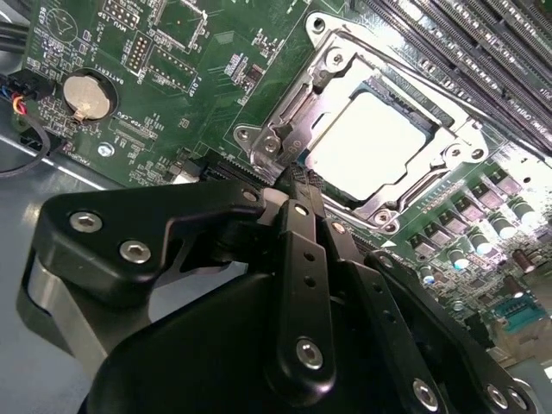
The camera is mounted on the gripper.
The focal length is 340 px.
How far is the cover near (448, 143) away from the cpu near (367, 138)? 3.6 centimetres
Estimate the camera's range to the cpu near (367, 138). 14.9 centimetres
How much distance lies between the surface at (160, 99) and the surface at (245, 222), point to point? 8.1 centimetres
How far apart, point to point, are the surface at (15, 208) and the surface at (109, 212)? 10.4 centimetres
Estimate the distance from the camera to the cover near (448, 143). 14.9 centimetres
The surface at (465, 325) and the surface at (378, 147): distance? 15.8 centimetres
Tell me the distance from the camera to the surface at (109, 212). 7.6 centimetres
Does the surface at (160, 99) lie beyond 40 centimetres of the camera? Return a boolean. false
